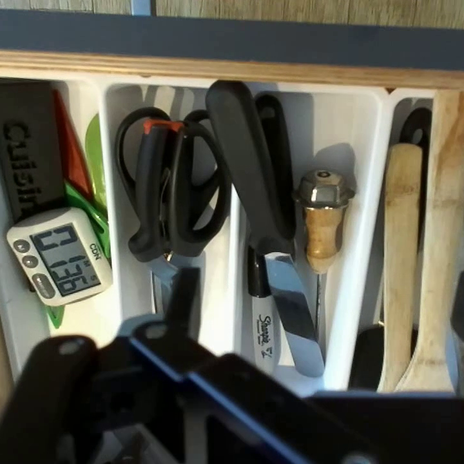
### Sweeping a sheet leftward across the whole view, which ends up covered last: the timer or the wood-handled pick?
The timer

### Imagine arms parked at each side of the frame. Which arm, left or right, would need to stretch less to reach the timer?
Left

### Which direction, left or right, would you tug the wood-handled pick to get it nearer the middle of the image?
Left

